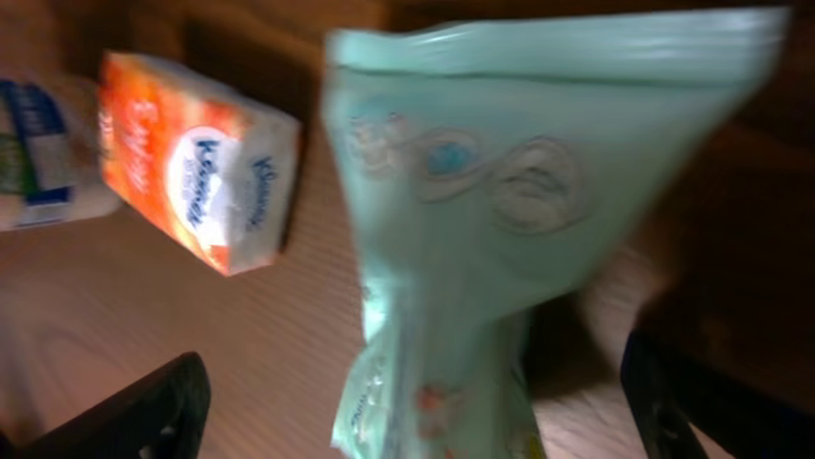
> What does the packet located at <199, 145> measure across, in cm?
Around 7.1 cm.
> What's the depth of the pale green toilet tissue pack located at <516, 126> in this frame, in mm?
Around 88 mm.
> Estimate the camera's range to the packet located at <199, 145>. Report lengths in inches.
Around 4.7 in.
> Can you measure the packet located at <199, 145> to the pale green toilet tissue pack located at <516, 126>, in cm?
Around 8.9 cm.
